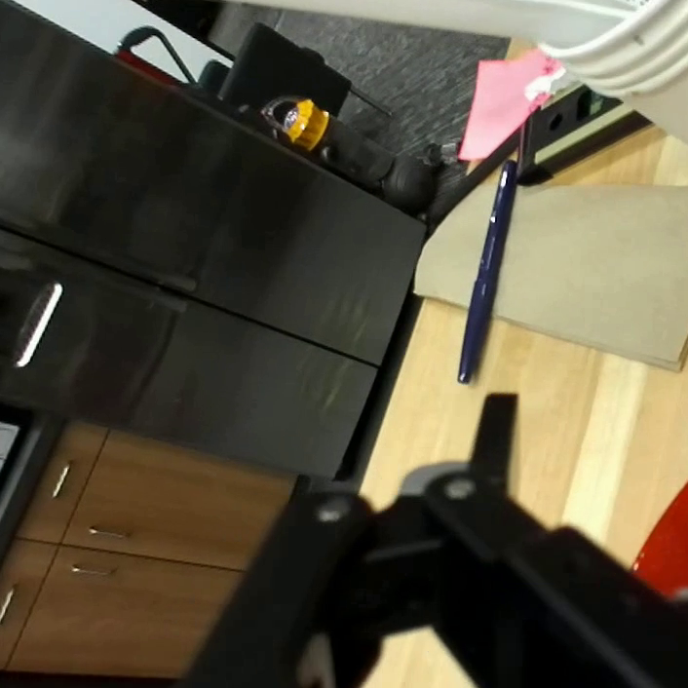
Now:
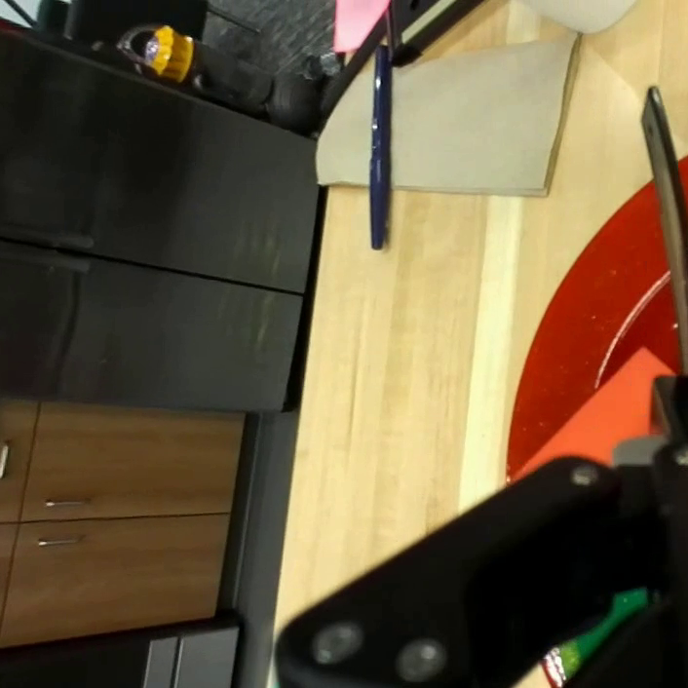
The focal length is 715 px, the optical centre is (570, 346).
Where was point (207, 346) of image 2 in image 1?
[277, 401]
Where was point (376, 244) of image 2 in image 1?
[463, 376]
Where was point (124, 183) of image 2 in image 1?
[237, 235]
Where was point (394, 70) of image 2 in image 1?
[519, 189]
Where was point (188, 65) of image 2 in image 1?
[319, 137]
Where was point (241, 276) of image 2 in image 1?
[324, 338]
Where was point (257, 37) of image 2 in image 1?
[388, 119]
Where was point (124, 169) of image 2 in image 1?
[241, 222]
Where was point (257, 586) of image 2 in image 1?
hidden
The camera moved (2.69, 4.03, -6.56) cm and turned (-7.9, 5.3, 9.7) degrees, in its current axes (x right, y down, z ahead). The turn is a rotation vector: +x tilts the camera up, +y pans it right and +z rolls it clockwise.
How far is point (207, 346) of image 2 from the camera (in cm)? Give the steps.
In image 1: (277, 401)
Lens distortion: small
With the camera's turn undone = (277, 401) rotated by (7.9, -5.3, -9.7) degrees = (205, 359)
Parallax in y = 359 − 346 = 13 px
Pixels from centre = 359 − 346 = 13 px
Depth = (focal length × move down − pixels from centre × move ahead) ÷ parallax = (715 × 4.03 − 13 × (-6.56)) ÷ 13 = (2881.45 − (-85.28)) ÷ 13 = 2966.73 ÷ 13 = 228.2 cm
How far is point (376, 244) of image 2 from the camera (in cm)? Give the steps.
In image 1: (463, 376)
Lens distortion: small
With the camera's turn undone = (463, 376) rotated by (7.9, -5.3, -9.7) degrees = (393, 301)
Parallax in y = 301 − 244 = 57 px
Pixels from centre = 301 − 346 = -45 px
Depth = (focal length × move down − pixels from centre × move ahead) ÷ parallax = (715 × 4.03 − (-45) × (-6.56)) ÷ 57 = (2881.45 − 295.2) ÷ 57 = 2586.25 ÷ 57 = 45.4 cm
